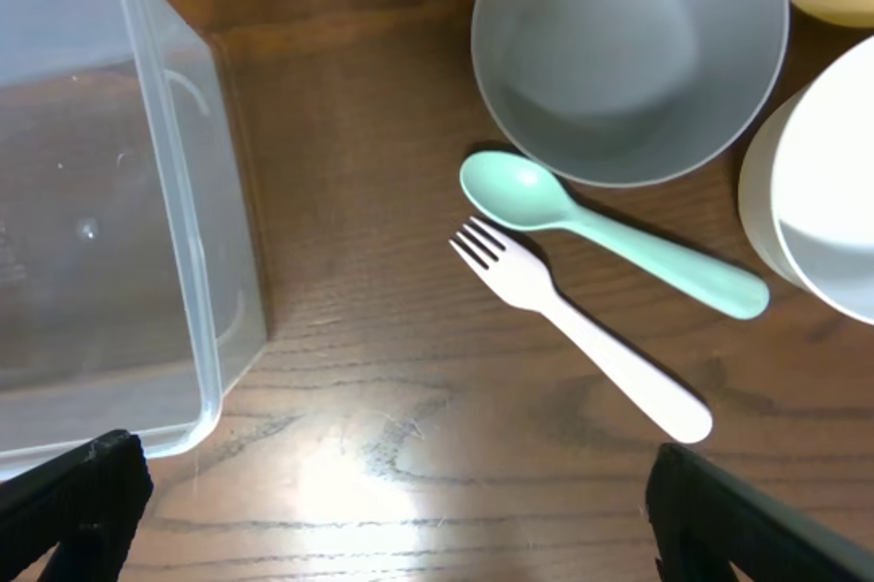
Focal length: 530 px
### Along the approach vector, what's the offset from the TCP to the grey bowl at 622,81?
19.5 cm

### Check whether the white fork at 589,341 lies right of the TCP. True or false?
true

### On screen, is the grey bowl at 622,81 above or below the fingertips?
above

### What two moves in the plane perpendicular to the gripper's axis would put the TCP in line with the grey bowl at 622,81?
10.9 cm to the right and 5.8 cm up

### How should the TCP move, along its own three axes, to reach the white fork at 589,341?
9.8 cm to the right, 6.1 cm down and 15.5 cm forward

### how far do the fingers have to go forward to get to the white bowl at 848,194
17.2 cm

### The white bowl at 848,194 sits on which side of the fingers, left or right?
right

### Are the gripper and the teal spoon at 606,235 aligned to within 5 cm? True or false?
false

